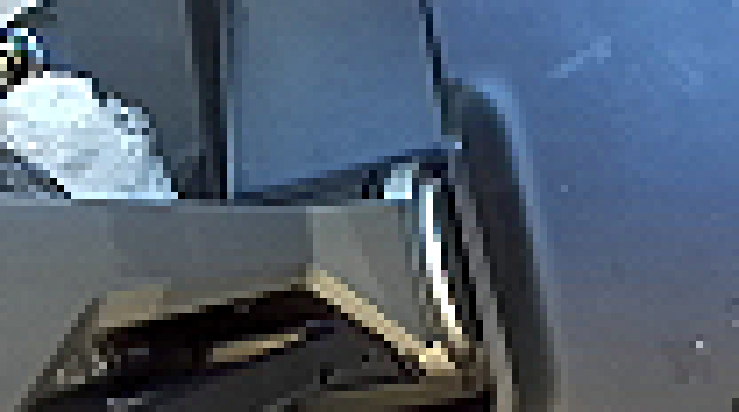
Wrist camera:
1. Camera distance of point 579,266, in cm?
approximately 37.0 cm
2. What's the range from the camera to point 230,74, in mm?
approximately 514 mm
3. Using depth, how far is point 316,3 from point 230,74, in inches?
approximately 3.5 in
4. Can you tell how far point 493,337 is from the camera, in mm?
approximately 364 mm
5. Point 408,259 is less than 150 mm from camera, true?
no
